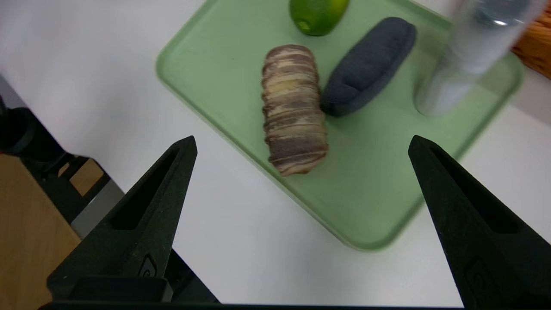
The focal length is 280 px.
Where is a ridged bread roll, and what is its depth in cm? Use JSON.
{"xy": [295, 130], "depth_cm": 29.1}
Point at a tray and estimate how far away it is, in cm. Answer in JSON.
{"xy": [358, 193], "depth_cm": 30.4}
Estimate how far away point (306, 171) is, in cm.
30.2
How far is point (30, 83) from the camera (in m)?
0.445
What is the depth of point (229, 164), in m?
0.345
